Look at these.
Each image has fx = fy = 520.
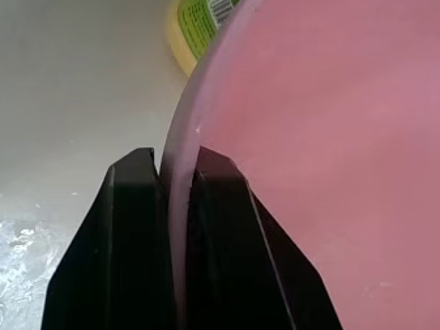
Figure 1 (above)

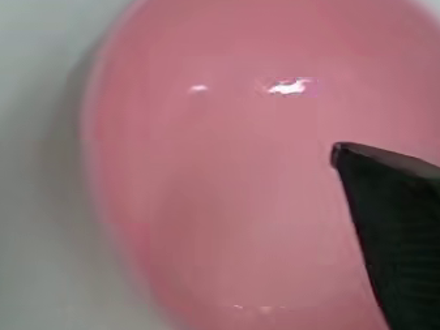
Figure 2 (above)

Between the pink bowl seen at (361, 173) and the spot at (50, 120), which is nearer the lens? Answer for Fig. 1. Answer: the pink bowl seen at (361, 173)
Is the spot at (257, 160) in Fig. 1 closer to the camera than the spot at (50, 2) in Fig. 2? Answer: yes
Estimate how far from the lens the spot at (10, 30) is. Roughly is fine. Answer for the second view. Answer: 198 millimeters
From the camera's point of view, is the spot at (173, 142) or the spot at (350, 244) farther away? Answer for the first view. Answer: the spot at (350, 244)
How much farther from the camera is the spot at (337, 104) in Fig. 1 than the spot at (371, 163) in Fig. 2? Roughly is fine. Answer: 43 millimeters
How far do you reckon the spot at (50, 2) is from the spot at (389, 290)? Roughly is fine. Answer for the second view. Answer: 177 millimeters
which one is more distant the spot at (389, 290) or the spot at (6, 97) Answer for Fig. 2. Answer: the spot at (6, 97)
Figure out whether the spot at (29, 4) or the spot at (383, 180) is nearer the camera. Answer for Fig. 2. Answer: the spot at (383, 180)
